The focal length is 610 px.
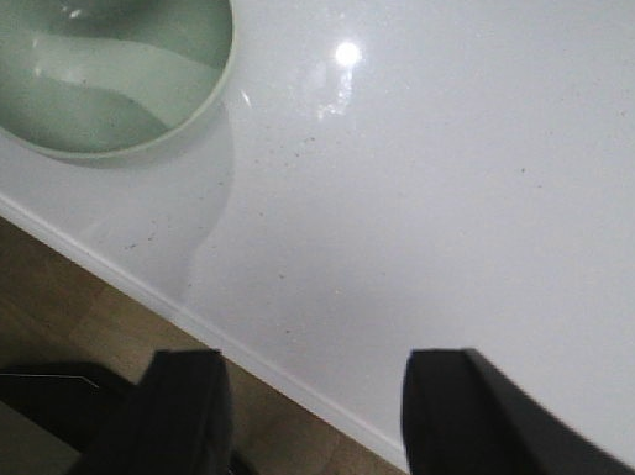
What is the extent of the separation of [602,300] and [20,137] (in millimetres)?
297

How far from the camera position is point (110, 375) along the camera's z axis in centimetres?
100.8

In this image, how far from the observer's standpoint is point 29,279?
1.049 m

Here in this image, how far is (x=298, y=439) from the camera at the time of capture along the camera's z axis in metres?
1.047

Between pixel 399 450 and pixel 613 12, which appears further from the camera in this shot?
pixel 613 12

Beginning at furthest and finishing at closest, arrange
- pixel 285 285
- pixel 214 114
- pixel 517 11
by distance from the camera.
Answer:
pixel 517 11 → pixel 214 114 → pixel 285 285

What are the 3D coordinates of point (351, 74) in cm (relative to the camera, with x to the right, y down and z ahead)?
(2.0, -9.5, 35.4)

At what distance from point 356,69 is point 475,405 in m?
0.289

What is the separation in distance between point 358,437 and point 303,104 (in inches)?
7.19

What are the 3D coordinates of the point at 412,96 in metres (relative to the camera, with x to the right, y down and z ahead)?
(0.054, -0.081, 0.352)

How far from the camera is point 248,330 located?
0.312 meters

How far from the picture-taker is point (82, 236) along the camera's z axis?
1.051 feet

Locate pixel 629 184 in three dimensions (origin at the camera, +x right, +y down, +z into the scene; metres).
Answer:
(0.172, -0.029, 0.342)

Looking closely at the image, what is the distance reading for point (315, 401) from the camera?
11.97 inches

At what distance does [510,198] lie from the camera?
33.7 cm

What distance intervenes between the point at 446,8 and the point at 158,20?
17.0 cm

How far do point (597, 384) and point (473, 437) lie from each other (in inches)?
10.12

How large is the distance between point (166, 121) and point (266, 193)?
67 millimetres

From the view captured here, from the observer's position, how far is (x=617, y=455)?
0.993 ft

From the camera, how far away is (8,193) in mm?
325

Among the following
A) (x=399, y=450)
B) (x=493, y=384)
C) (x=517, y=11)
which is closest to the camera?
(x=493, y=384)

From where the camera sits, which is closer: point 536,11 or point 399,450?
point 399,450

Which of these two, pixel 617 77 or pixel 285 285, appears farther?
pixel 617 77
